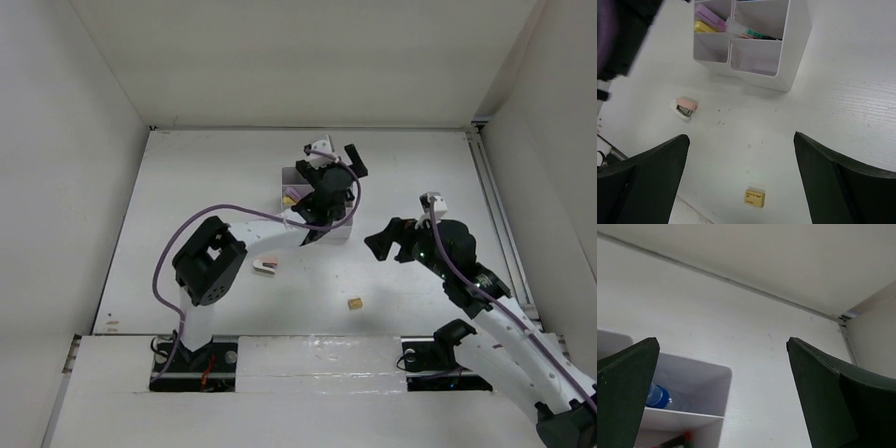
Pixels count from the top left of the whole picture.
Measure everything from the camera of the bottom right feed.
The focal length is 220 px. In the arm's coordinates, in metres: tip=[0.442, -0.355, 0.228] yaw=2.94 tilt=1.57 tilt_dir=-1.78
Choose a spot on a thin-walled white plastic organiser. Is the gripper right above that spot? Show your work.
Thin-walled white plastic organiser: pixel (713, 376)
Where the gripper would land: (671, 398)
Offset right in the picture ~ 0.035 m
Offset up in the picture ~ 0.022 m
Picture right, in the arm's axes = (cos(yaw), sin(yaw)) = (cos(2.94), sin(2.94)) = (-0.980, 0.200)
Picture up, in the arm's axes = (-sin(yaw), cos(yaw)) = (-0.200, -0.980)
Move = offset right * picture right + offset up * picture up = 0.035 * (-0.980, 0.200) + 0.022 * (-0.200, -0.980) = (-0.039, -0.015) m
Goal = tip + move = (0.442, -0.355) + (-0.039, -0.015) = (0.403, -0.370) m
Distance to move = sqrt((-0.039)**2 + (-0.015)**2) = 0.042 m
Lined up (within 0.02 m)? 0.042 >= 0.02, so no
